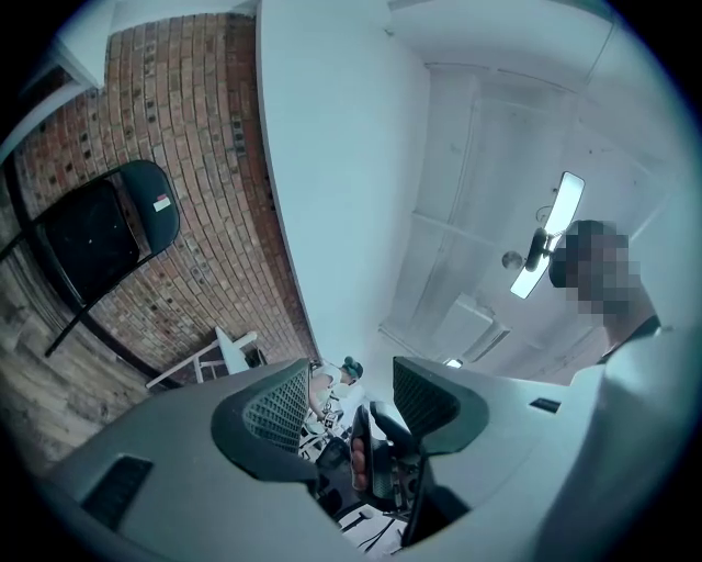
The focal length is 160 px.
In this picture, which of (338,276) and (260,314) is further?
(338,276)

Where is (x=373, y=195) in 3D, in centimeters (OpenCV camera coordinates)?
(21.0, -68.9, 130.0)

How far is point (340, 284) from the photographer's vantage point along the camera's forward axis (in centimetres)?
158.0

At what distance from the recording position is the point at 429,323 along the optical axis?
252.4 centimetres

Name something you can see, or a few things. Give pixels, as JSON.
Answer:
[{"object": "chair", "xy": [93, 236]}]

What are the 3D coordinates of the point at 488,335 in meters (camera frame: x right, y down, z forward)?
(1.720, 0.705, 1.617)

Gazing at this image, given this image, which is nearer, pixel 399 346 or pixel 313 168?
pixel 313 168

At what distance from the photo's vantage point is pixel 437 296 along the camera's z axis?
223.7 centimetres

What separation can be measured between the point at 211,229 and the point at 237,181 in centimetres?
29.6

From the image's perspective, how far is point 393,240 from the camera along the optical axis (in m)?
1.898

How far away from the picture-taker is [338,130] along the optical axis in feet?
2.613

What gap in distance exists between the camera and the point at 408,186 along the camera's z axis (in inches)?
62.34

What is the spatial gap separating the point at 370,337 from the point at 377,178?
8.928 feet

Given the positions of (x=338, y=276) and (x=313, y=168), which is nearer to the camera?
(x=313, y=168)

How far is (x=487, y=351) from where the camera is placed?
168.8cm

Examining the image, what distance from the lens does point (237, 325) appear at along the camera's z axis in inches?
43.49

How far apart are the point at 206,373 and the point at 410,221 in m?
2.469

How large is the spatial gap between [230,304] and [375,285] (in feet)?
5.394
